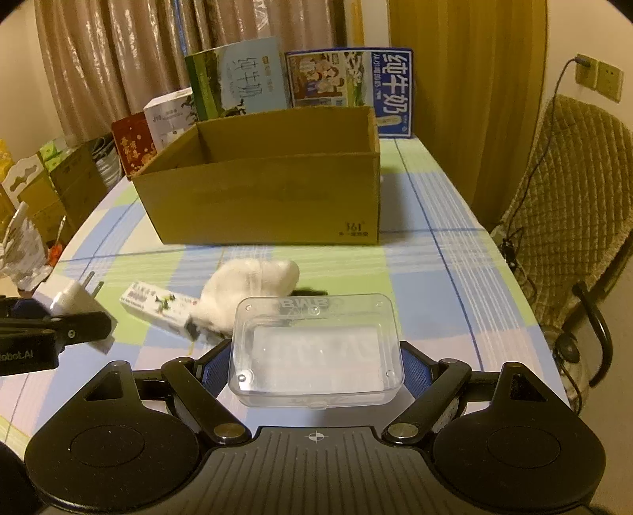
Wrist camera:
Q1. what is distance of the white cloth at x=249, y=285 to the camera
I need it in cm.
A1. From the viewpoint of this photo, the white cloth at x=249, y=285 is 28.4 centimetres away.

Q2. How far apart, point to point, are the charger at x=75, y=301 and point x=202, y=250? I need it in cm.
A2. Going straight from the charger at x=75, y=301 to point x=202, y=250 covers 28.0 centimetres.

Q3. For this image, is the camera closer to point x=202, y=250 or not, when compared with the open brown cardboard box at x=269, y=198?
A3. no

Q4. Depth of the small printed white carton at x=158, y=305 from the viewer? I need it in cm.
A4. From where the picture was taken, the small printed white carton at x=158, y=305 is about 31.2 centimetres away.

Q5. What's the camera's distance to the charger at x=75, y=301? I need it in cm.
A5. Relative to the camera, the charger at x=75, y=301 sits at a depth of 14.5 centimetres.

